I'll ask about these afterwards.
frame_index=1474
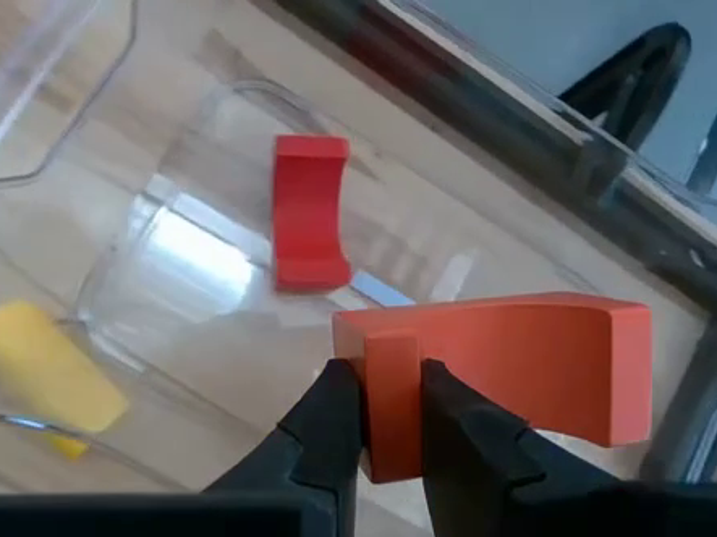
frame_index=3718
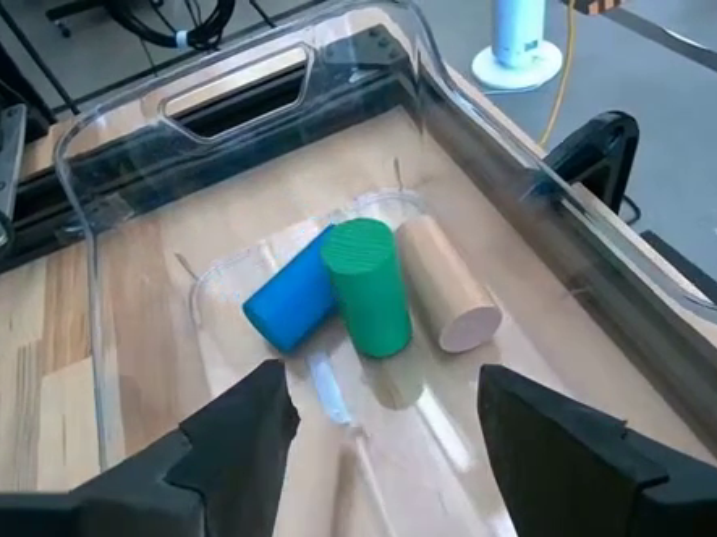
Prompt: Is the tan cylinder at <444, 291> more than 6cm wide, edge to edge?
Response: no

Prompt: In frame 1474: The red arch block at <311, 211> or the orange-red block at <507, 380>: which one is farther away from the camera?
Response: Looks like the red arch block.

